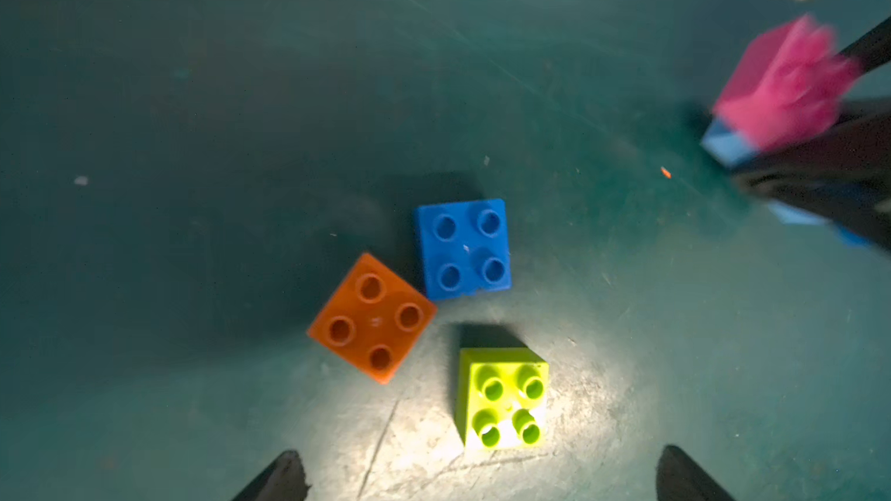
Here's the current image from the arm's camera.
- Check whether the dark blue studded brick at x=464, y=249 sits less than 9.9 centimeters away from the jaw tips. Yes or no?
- yes
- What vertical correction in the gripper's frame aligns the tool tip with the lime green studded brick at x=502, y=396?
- down 2.8 centimeters
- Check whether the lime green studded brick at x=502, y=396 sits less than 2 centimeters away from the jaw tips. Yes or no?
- no
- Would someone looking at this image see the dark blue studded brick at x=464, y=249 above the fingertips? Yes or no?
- yes
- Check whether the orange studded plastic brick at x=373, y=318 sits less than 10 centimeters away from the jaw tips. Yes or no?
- yes
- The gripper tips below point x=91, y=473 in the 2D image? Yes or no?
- no
